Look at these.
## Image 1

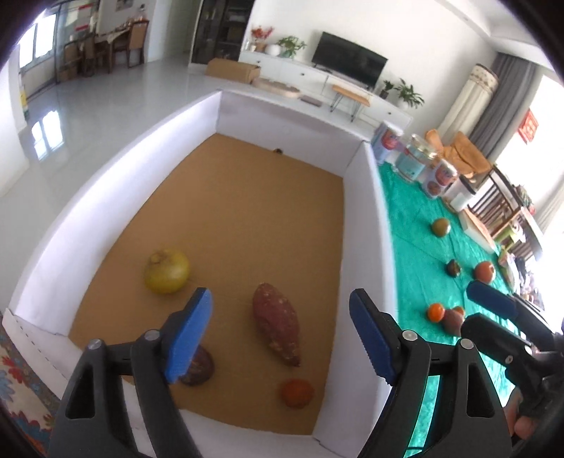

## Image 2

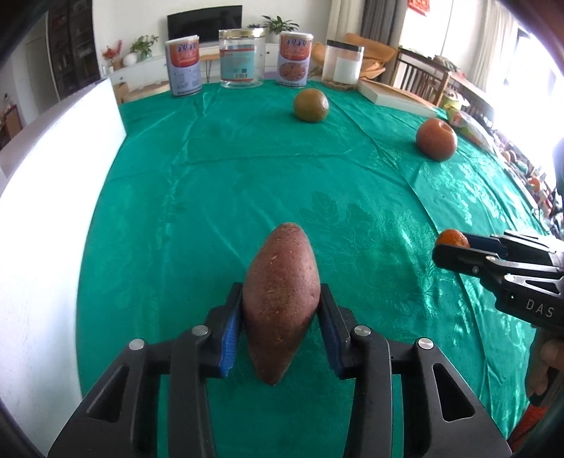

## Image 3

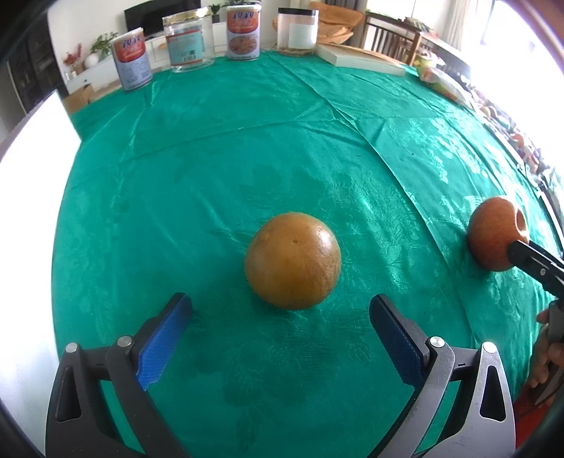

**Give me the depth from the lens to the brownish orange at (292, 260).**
~8.7 cm

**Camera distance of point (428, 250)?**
~13.8 cm

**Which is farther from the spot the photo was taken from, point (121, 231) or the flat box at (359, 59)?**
The flat box at (359, 59)

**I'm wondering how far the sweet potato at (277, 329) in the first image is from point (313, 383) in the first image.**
~7.7 cm

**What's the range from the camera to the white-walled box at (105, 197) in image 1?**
~16.9 cm

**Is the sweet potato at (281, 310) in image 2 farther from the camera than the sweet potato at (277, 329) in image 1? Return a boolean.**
False

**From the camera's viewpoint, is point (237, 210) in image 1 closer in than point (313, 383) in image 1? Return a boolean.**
False

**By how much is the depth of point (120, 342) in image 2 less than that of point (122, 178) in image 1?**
8.9 cm

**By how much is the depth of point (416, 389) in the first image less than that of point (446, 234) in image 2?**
8.7 cm

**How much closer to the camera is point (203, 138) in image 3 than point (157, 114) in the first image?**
121.2 cm

